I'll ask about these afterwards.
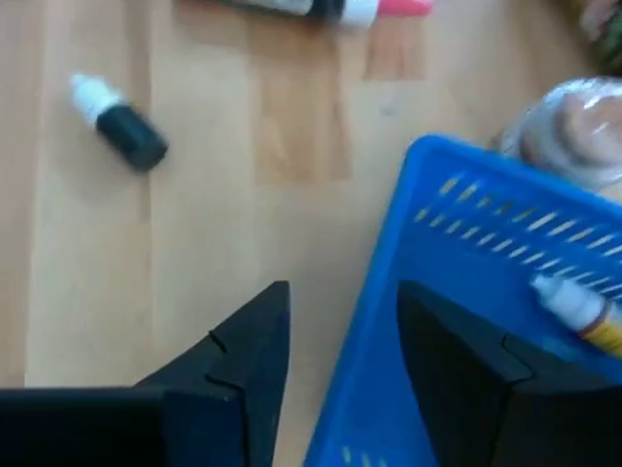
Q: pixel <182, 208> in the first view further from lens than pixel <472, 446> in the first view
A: Yes.
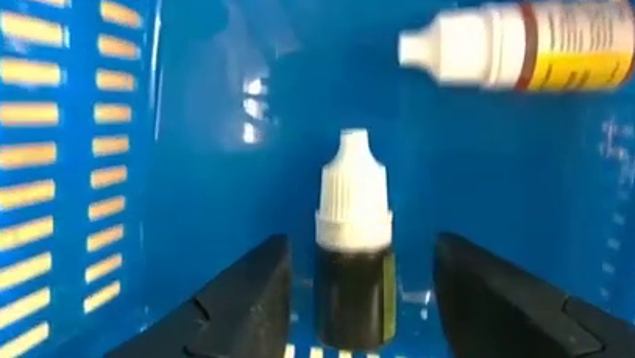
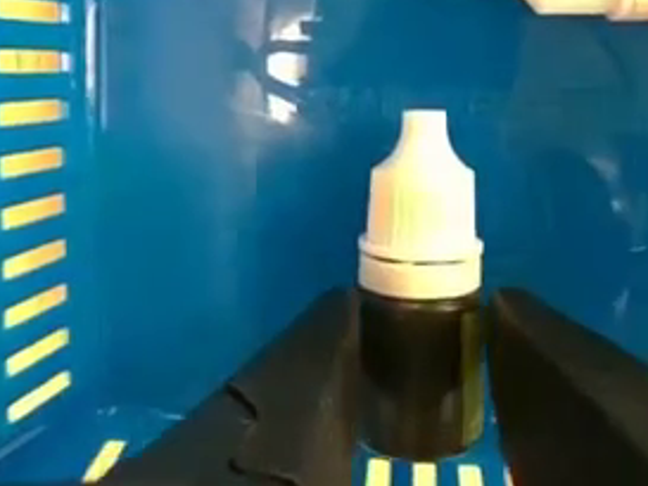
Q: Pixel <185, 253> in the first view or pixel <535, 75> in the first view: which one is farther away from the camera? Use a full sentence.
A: Between pixel <185, 253> in the first view and pixel <535, 75> in the first view, the object deeper in the scene is pixel <535, 75> in the first view.
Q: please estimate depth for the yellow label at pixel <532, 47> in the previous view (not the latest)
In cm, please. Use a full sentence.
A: Looking through the camera, the yellow label at pixel <532, 47> in the previous view (not the latest) is about 10.3 centimetres away.
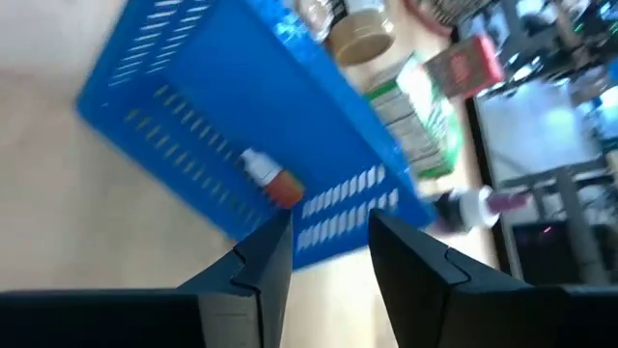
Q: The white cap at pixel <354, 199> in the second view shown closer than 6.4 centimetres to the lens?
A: No.
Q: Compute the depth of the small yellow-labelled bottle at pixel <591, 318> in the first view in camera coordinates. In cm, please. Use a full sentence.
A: The camera's distance to the small yellow-labelled bottle at pixel <591, 318> in the first view comes out to 16.4 centimetres.
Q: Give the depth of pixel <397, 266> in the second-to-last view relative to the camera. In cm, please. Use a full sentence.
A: The camera's distance to pixel <397, 266> in the second-to-last view comes out to 10.6 centimetres.
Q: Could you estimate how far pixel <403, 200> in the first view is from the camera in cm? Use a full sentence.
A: Pixel <403, 200> in the first view appears at a camera distance of 12.5 centimetres.
